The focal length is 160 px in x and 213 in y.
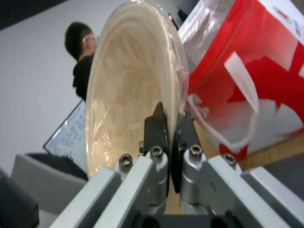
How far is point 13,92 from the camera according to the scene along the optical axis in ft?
8.03

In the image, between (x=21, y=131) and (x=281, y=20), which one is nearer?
(x=281, y=20)

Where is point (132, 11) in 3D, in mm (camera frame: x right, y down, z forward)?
(-17, -69, 138)

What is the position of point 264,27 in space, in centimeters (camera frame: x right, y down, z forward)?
(19.6, -11.3, 26.6)

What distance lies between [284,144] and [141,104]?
38.6 centimetres

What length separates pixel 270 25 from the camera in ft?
0.87

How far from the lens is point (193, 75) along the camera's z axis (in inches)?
12.77

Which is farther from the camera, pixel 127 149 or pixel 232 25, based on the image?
pixel 232 25

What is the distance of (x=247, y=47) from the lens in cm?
27.3

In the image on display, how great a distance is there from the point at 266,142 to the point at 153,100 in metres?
0.35

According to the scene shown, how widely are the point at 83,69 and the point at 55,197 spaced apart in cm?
105.3

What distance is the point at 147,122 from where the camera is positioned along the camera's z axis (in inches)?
4.63

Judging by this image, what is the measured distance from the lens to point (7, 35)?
2.75 meters

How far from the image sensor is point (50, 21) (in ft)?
10.48

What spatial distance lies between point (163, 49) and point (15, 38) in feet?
12.39

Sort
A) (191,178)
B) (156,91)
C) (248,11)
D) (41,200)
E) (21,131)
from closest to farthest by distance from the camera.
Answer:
(191,178), (156,91), (248,11), (41,200), (21,131)

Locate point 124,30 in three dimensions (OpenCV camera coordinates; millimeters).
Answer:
(-28, -63, 154)

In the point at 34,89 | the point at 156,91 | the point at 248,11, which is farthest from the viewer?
the point at 34,89

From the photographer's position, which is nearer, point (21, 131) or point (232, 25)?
point (232, 25)

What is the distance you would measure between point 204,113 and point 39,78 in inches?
124.43

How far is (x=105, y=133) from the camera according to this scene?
20.0 cm

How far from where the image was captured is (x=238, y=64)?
0.28m

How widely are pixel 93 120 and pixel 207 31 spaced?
1.648ft
